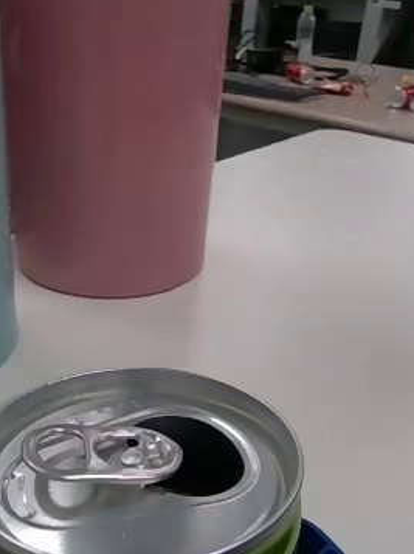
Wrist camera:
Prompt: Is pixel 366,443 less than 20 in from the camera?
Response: Yes.

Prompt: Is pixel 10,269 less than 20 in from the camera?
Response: Yes.

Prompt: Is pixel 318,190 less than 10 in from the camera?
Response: No.

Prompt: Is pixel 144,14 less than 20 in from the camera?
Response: Yes.

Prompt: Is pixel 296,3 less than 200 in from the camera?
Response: No.

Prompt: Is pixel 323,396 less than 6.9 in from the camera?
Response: No.

